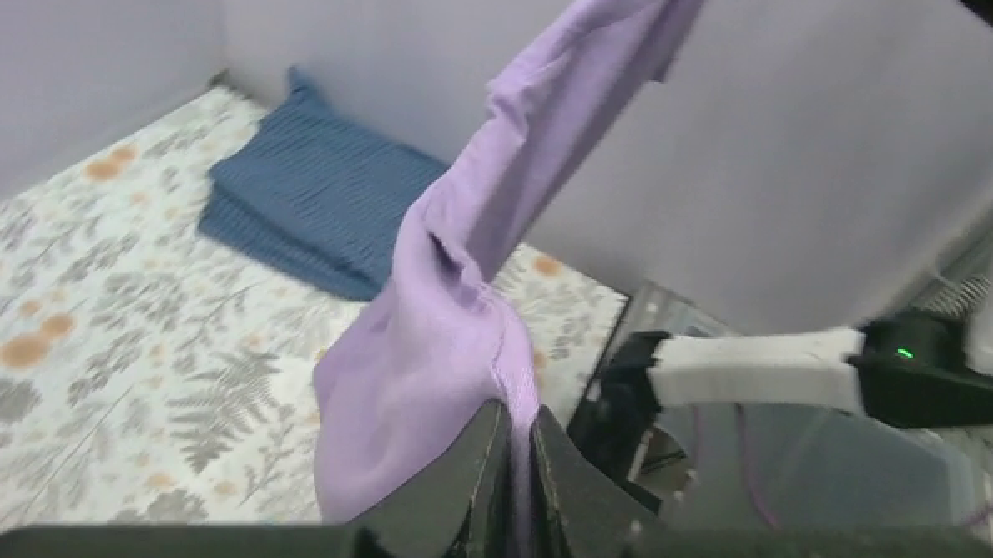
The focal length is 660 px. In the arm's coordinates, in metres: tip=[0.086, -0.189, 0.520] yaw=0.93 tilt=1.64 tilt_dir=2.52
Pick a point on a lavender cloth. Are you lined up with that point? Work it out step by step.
Lavender cloth: at (436, 346)
Spot straight below the gripper: (514, 411)
Error right in the picture ≈ -0.020 m
Error up in the picture ≈ 0.015 m
Picture right, in the arm's axes = (cos(yaw), sin(yaw)) = (cos(0.93), sin(0.93)) = (0.598, 0.802)
Picture up, in the arm's axes = (-sin(yaw), cos(yaw)) = (-0.802, 0.598)
Move = error right × picture right + error up × picture up = -0.020 × (0.598, 0.802) + 0.015 × (-0.802, 0.598) = (-0.024, -0.007) m
Target = tip + move = (0.086, -0.189) + (-0.024, -0.007) = (0.062, -0.196) m
Length of the move = √((-0.024)² + (-0.007)²) = 0.025 m
Lined up (within 0.02 m)? 0.025 ≥ 0.02, so no
